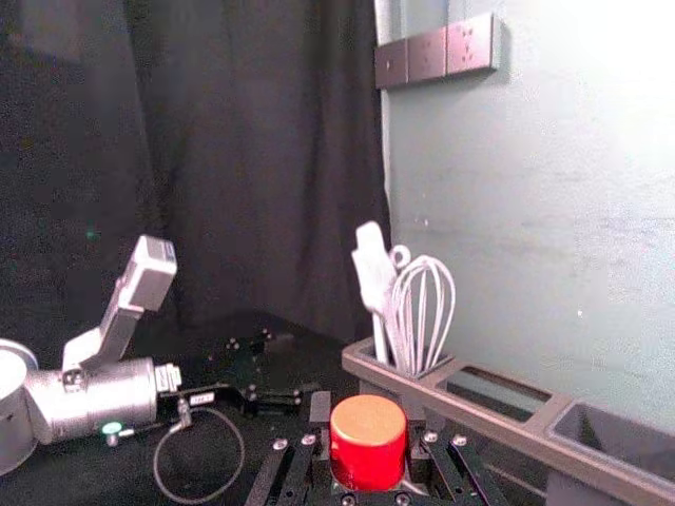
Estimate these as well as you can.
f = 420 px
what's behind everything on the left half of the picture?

a dark black curtain hangs there.

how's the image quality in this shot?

a bit grainy, with a washed-out wall

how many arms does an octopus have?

eight arms

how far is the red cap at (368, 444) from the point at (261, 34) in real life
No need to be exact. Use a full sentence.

In the real scene, the point at (261, 34) and the red cap at (368, 444) are separated by 83 cm, point to point.

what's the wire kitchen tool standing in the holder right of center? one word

whisk

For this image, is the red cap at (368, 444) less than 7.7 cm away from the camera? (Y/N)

N

